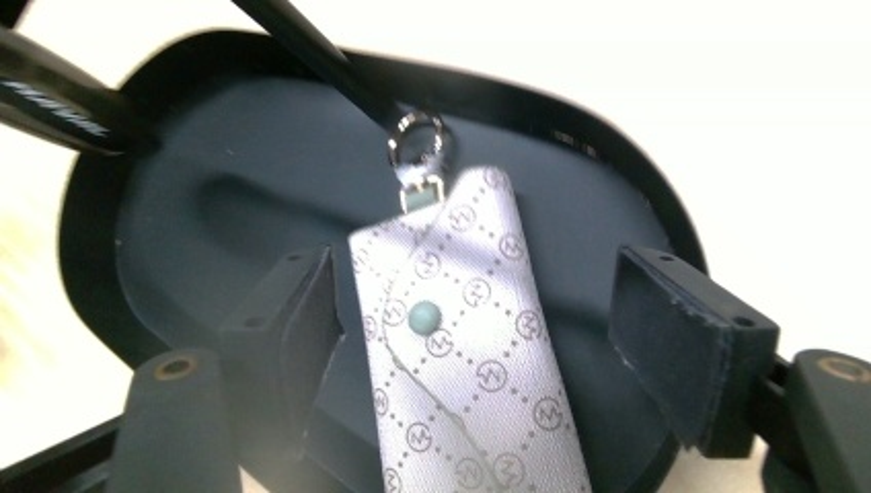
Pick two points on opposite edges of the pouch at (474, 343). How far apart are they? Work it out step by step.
Actual span ≈ 5.9 cm
Endpoints: (370, 370), (545, 326)
Apparent span = sqrt((545 - 370)^2 + (370 - 326)^2) = 180 px
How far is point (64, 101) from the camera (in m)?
0.169
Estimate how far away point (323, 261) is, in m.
0.091
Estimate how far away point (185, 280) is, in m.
0.221
